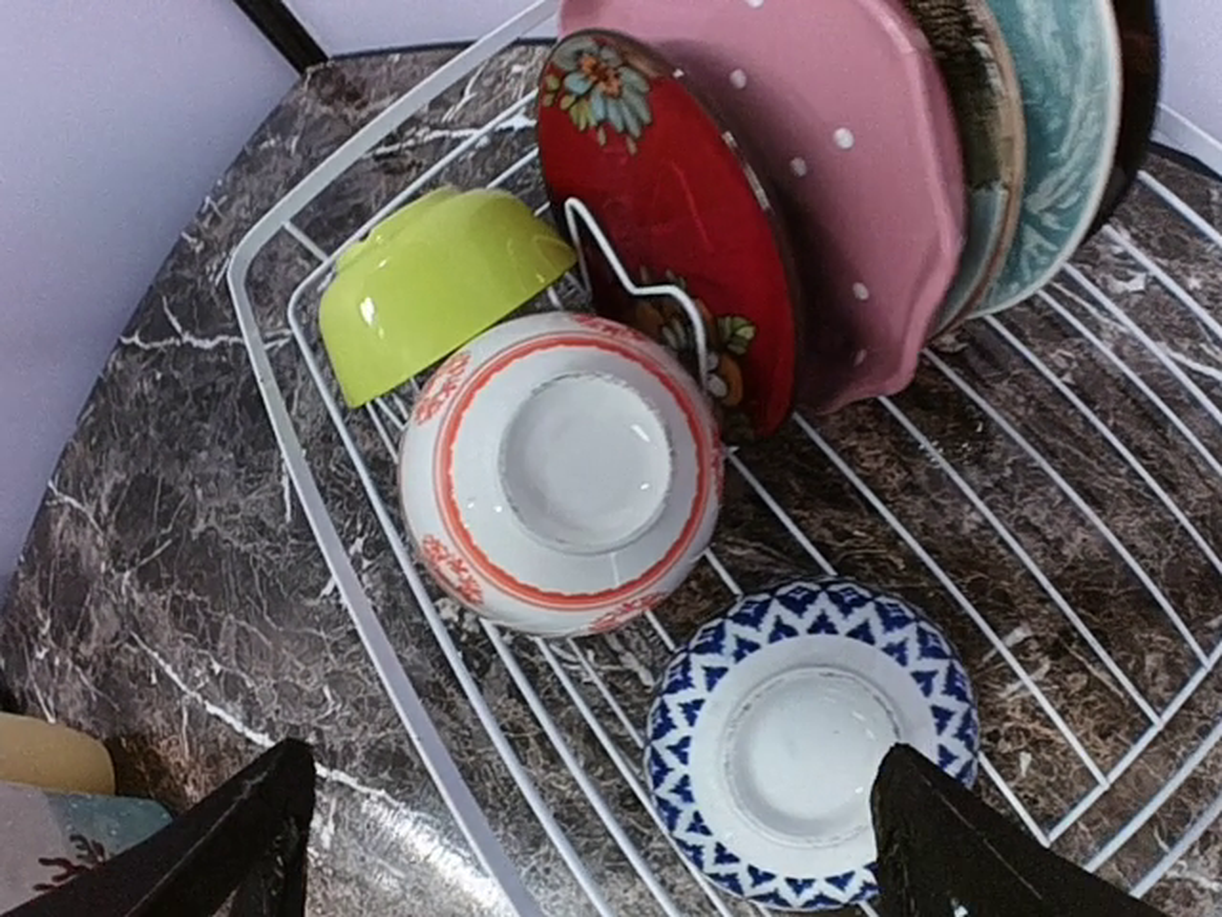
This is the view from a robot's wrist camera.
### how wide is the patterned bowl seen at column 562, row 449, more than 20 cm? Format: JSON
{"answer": false}

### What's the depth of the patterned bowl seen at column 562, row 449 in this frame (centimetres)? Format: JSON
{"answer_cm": 17.3}

